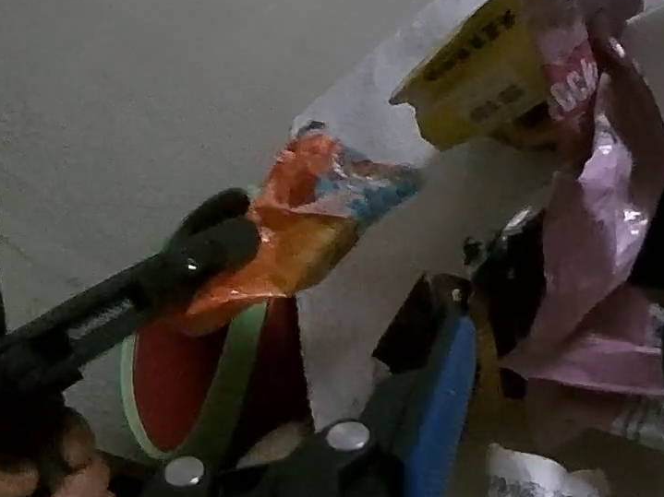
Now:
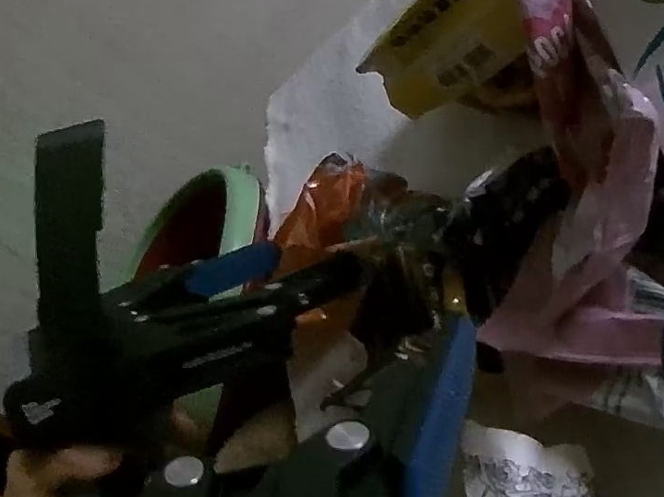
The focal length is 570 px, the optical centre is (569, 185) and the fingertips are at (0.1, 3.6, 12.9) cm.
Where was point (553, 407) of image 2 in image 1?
[574, 431]
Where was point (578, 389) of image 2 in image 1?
[598, 415]
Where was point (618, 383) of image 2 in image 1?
[637, 411]
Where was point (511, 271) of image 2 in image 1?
[536, 302]
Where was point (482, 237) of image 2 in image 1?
[514, 272]
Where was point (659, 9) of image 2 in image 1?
out of view
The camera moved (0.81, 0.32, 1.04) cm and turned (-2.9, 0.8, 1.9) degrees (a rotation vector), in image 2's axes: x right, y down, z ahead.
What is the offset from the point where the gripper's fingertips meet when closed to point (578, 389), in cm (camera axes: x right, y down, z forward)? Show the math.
In image 1: (598, 415)
Lens distortion: too large to triangulate
Depth: about 16.2 cm
Right of the camera: about 0.3 cm
Down from the camera: about 6.1 cm
From the fingertips = (right, down, depth) - fingertips = (0.3, 6.1, 16.2) - (0.1, 3.6, 12.9) = (0.2, 2.5, 3.3) cm
Between the fingers? no
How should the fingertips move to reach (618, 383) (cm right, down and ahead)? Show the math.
In image 1: (637, 411)
Lens distortion: too large to triangulate
Depth: about 15.5 cm
Right of the camera: about 1.4 cm
Down from the camera: about 5.6 cm
From the fingertips = (right, down, depth) - fingertips = (1.4, 5.6, 15.5) - (0.1, 3.6, 12.9) = (1.3, 2.0, 2.6) cm
Between the fingers? no
